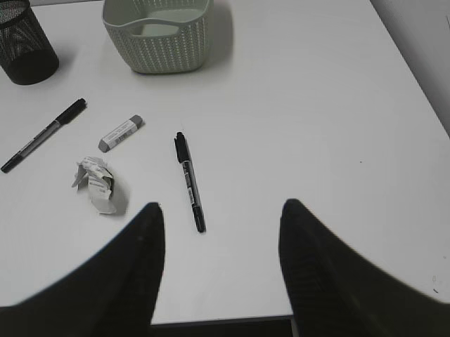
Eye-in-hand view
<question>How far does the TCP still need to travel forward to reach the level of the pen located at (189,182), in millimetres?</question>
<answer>About 246 mm.</answer>
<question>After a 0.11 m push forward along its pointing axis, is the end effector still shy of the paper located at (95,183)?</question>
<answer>Yes.</answer>
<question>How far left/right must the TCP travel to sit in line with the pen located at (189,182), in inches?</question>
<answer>1.4 in to the left.</answer>
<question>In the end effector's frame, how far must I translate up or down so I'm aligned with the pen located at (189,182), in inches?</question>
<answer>4.6 in down.</answer>
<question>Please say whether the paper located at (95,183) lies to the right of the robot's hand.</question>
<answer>No.</answer>
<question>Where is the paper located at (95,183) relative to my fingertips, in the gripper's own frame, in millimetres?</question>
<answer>135 mm to the left, then 111 mm down, then 235 mm forward.</answer>
